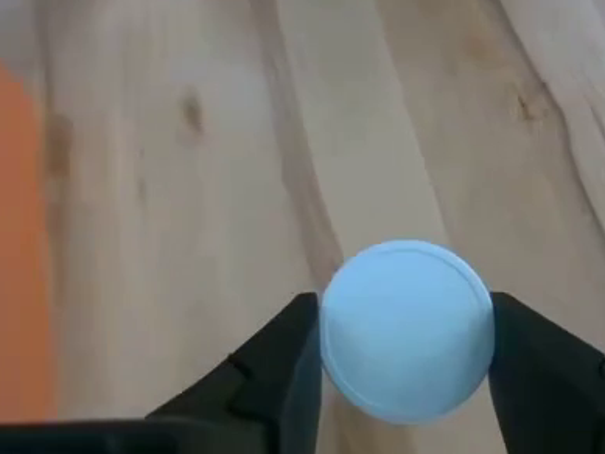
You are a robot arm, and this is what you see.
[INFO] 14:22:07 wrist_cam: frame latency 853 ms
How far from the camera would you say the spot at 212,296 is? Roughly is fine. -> 21 centimeters
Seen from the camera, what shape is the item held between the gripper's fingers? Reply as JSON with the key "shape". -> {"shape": "circle"}
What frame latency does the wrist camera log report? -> The log reports a frame latency of 853 ms.
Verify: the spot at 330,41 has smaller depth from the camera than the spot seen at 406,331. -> no
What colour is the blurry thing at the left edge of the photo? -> Orange
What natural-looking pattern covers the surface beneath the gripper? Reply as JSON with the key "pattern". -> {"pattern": "wood grain"}
